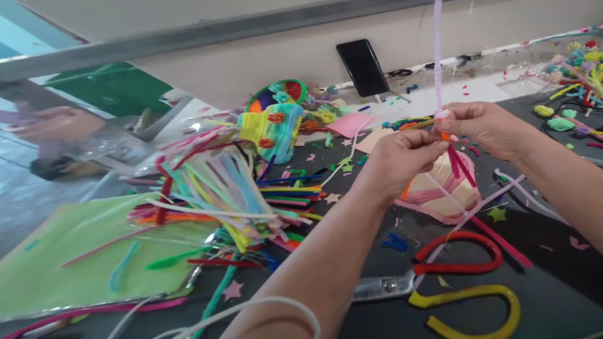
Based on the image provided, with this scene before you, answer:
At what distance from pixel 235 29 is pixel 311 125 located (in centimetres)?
25.9

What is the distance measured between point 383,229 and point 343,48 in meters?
0.49

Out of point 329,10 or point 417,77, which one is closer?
point 329,10

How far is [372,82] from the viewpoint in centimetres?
54.0

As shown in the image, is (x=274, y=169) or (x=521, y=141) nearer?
(x=521, y=141)

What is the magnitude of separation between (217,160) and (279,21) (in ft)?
1.24

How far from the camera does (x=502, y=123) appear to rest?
18.2 centimetres

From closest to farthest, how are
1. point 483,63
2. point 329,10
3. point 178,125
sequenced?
point 329,10
point 483,63
point 178,125

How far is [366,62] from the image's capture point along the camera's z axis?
0.52 m

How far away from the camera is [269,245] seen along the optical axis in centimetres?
43.6

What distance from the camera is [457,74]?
1.670 feet

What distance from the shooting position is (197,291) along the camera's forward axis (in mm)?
439

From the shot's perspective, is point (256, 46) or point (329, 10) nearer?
point (329, 10)

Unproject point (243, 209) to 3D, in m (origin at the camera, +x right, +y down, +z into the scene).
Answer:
(-0.069, 0.070, 0.439)

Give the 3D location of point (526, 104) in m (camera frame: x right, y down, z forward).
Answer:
(0.437, -0.167, 0.360)

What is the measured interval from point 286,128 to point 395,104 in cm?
24.5

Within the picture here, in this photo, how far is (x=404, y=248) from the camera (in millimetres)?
328

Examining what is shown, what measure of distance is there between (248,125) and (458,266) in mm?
518

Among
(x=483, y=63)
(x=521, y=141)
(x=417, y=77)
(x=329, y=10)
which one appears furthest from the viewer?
(x=417, y=77)

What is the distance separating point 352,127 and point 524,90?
16.05 inches

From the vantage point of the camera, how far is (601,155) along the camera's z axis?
0.23 m

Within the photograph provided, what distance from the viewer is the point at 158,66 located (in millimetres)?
616

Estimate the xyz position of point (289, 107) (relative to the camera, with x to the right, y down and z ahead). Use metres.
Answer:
(-0.028, -0.160, 0.527)
